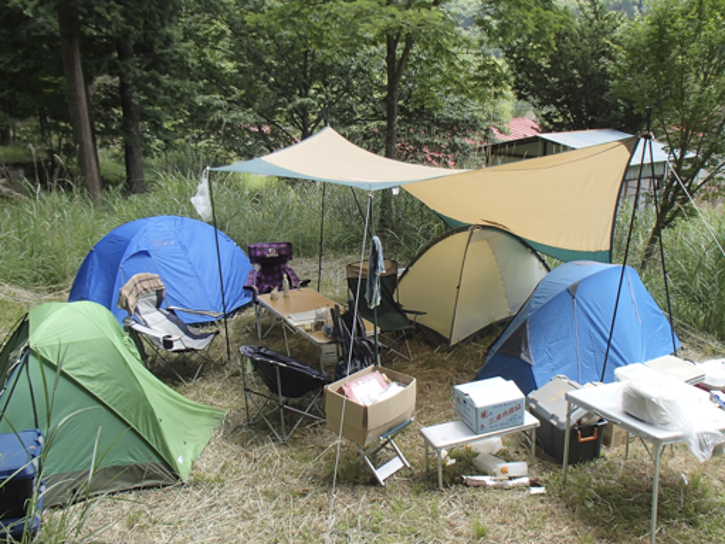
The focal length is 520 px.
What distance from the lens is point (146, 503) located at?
268 cm

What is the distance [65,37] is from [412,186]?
6381 mm

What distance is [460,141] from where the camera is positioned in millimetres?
12098

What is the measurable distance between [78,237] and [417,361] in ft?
14.7

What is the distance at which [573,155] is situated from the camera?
11.6 feet

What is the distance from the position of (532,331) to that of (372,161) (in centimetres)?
197

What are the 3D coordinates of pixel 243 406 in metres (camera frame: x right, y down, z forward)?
(-0.86, 0.97, 3.70)

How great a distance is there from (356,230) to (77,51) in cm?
502

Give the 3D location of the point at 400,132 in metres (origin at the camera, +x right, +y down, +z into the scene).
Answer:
(0.87, -3.15, 11.78)

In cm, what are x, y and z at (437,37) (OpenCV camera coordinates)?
(87, -269, 598)

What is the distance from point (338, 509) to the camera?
2.66 m

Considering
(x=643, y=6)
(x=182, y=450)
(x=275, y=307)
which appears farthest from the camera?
(x=643, y=6)

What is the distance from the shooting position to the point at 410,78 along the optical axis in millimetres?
10855

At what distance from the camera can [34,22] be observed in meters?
7.92

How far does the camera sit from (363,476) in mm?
2917

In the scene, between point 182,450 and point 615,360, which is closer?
point 182,450

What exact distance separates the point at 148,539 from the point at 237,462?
697 mm

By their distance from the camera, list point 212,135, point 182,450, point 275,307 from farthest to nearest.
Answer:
1. point 212,135
2. point 275,307
3. point 182,450

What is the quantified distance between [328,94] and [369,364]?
9.40m

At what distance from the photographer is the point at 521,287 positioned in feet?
16.0

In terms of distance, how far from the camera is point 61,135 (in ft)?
33.7

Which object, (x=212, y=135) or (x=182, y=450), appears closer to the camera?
(x=182, y=450)

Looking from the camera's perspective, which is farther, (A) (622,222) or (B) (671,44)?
(A) (622,222)
